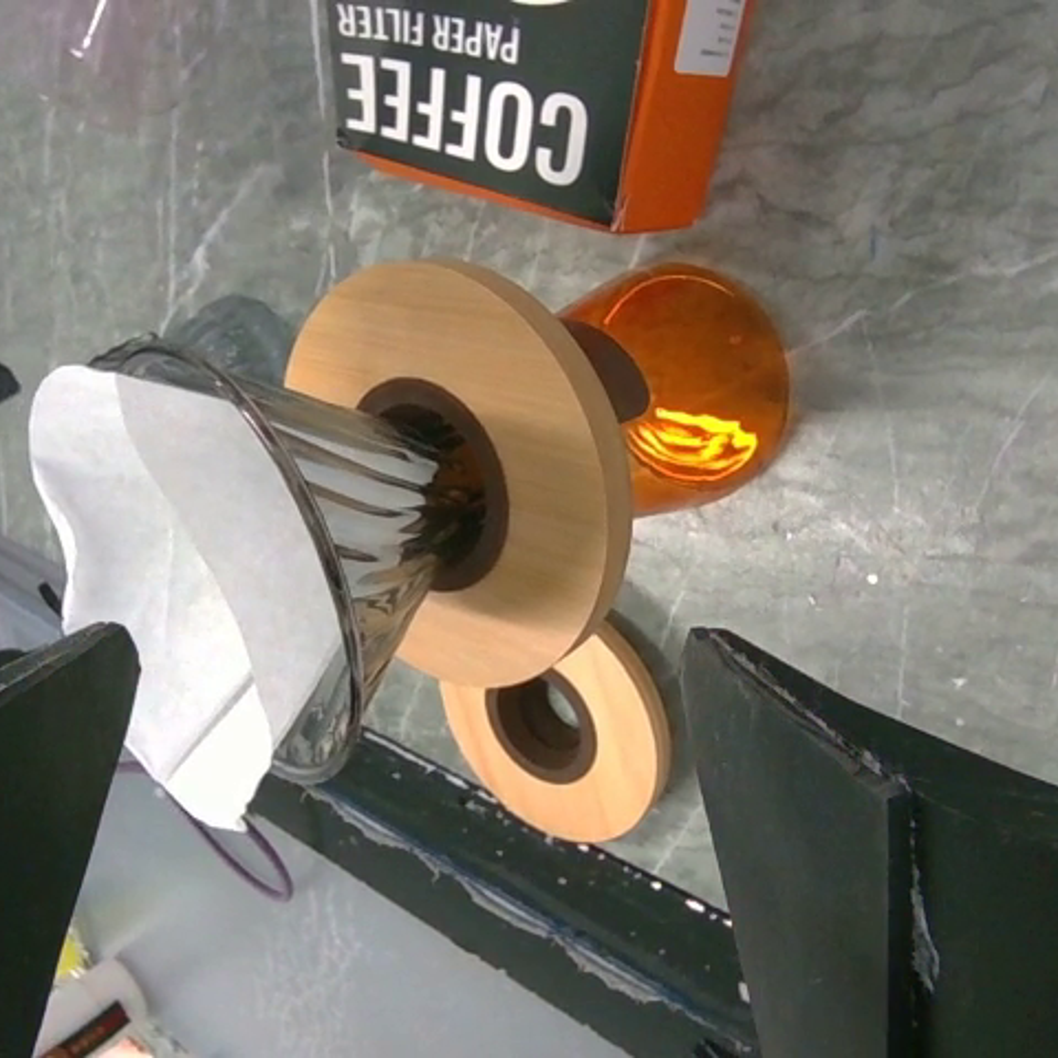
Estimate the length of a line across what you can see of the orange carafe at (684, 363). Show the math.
Actual size ≈ 8.2 cm
Opposite edges: (648, 267), (732, 490)
Apparent size = √((732 - 648)² + (490 - 267)²) = 238 px
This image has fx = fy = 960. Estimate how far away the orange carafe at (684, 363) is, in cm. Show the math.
Depth = focal length · actual size / apparent size = 960 · 8.2 / 238 = 33.1 cm
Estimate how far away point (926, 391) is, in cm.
30.2
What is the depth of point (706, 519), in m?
0.370
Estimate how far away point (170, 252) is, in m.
0.559
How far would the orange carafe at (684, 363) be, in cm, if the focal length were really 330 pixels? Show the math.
Depth = focal length · actual size / apparent size = 330 · 8.2 / 238 = 11.4 cm
